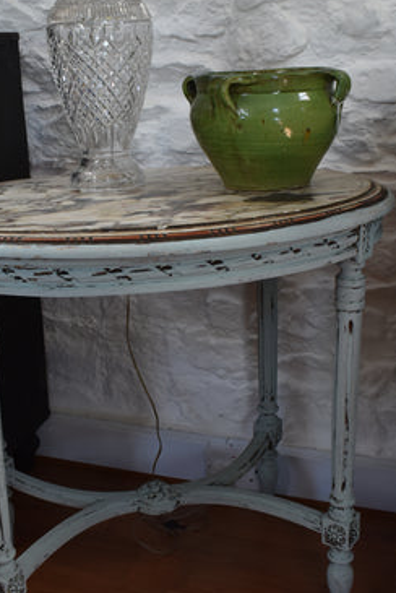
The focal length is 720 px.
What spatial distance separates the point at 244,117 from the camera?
1104 mm

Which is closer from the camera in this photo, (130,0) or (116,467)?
(130,0)

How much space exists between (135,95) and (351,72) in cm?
51

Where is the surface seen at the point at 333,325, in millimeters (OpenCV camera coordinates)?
(315, 67, 1709)

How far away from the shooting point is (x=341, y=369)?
49.4 inches

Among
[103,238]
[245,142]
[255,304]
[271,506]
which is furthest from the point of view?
[255,304]

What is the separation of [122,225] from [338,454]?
1.99 feet

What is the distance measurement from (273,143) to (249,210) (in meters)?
0.14

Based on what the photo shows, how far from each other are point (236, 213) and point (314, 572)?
900mm

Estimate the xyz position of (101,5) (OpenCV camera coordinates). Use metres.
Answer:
(-0.17, -0.52, 1.26)

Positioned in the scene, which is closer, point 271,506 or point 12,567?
point 12,567

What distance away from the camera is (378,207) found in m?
1.14

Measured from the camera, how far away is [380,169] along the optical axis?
158 cm

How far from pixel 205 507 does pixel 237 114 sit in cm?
107

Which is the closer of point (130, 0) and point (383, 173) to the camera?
point (130, 0)

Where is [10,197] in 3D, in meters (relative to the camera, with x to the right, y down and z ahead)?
(-0.34, -0.18, 1.27)

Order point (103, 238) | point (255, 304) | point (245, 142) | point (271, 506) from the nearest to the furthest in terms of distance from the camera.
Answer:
1. point (103, 238)
2. point (245, 142)
3. point (271, 506)
4. point (255, 304)

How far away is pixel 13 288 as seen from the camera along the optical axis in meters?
1.01

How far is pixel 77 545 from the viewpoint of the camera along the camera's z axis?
166cm

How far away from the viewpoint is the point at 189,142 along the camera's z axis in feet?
5.52

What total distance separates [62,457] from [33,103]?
98 cm

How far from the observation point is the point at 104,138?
132cm

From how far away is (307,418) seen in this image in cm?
179
